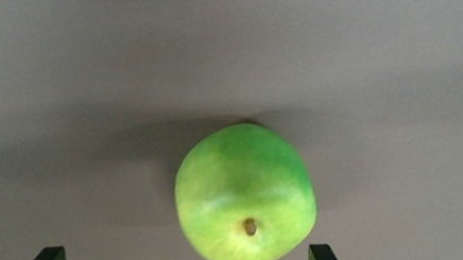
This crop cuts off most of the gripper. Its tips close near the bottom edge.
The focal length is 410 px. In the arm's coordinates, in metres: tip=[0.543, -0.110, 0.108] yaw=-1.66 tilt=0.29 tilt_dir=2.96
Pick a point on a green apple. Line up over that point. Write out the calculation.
Green apple: pixel (244, 192)
Going straight down, the gripper lands at: (197, 157)
Gap right in the image ~ 0.026 m
Gap up in the image ~ -0.009 m
Image right, in the arm's axes = (cos(yaw), sin(yaw)) = (cos(-1.66), sin(-1.66)) = (-0.089, -0.996)
Image up, in the arm's axes = (-sin(yaw), cos(yaw)) = (0.996, -0.089)
Move = gap right * image right + gap up * image up = 0.026 * (-0.089, -0.996) + (-0.009) * (0.996, -0.089) = (-0.011, -0.025) m
New position = tip + move = (0.543, -0.110) + (-0.011, -0.025) = (0.532, -0.135) m
Length of the move = sqrt((-0.011)**2 + (-0.025)**2) = 0.027 m
Lined up before moving (within 0.02 m)? 0.027 >= 0.02, so no
